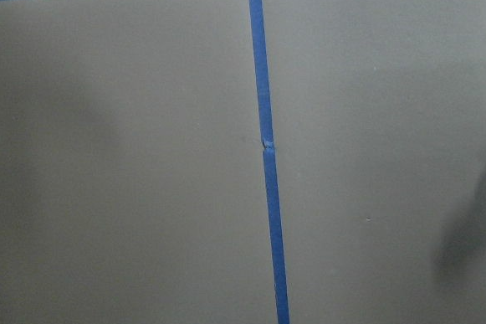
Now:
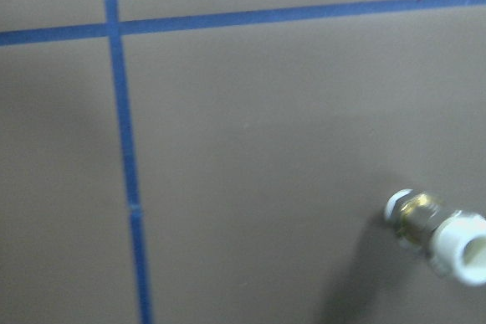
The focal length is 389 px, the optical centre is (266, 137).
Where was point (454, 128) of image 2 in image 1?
out of view
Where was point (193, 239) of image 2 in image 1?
[321, 177]
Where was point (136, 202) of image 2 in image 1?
[270, 139]
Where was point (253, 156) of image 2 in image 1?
[380, 98]
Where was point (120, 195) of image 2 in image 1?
[254, 133]
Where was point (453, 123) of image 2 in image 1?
out of view
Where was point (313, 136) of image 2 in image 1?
[438, 80]
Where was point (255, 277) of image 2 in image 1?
[378, 215]
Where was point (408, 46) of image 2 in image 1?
out of view
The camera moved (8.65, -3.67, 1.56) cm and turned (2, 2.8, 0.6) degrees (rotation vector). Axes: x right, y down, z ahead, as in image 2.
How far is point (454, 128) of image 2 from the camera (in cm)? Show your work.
Match in image 1: out of view, so can't triangulate
Depth ≈ 32.0 cm
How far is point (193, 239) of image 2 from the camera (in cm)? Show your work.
Match in image 1: (321, 177)
Lens distortion: small
Without the rotation = (321, 177) rotated by (-2, -2.8, -0.6) degrees = (302, 190)
Disparity in x = 302 − 193 = 109 px
Pixels from centre = 302 − 266 = 36 px
Depth = (focal length × move right − pixels from centre × move ahead) ÷ disparity = (389 × 8.65 − 36 × 1.56) ÷ 109 = (3364.85 − 56.16) ÷ 109 = 3308.69 ÷ 109 = 30.4 cm
